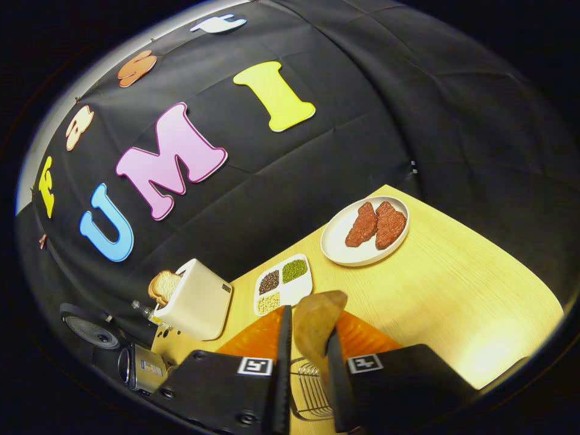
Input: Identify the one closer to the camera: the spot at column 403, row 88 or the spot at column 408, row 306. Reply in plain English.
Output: Comparing how far the spot at column 403, row 88 and the spot at column 408, row 306 are from the camera, the nearer is the spot at column 408, row 306.
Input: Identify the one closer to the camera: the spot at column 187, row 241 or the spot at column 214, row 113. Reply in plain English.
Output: Comparing how far the spot at column 187, row 241 and the spot at column 214, row 113 are from the camera, the nearer is the spot at column 214, row 113.
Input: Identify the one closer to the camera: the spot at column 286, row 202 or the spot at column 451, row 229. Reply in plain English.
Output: Comparing how far the spot at column 286, row 202 and the spot at column 451, row 229 are from the camera, the nearer is the spot at column 451, row 229.
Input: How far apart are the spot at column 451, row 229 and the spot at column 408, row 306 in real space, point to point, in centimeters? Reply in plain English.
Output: The estimated distance from the spot at column 408, row 306 to the spot at column 451, row 229 is 16.7 centimetres.
